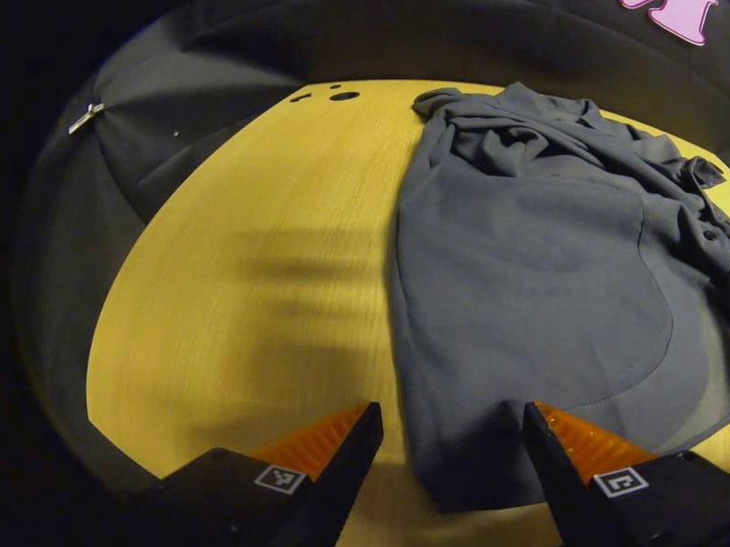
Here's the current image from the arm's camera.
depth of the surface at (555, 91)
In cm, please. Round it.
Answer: Around 41cm.
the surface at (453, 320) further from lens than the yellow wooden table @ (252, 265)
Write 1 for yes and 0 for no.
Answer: 0
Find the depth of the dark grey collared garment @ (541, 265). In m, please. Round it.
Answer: Around 0.18m.
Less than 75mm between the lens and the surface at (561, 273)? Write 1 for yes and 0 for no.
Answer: 0
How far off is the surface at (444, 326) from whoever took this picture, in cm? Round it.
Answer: Around 17cm.
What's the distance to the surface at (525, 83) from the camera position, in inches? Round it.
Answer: Around 17in.
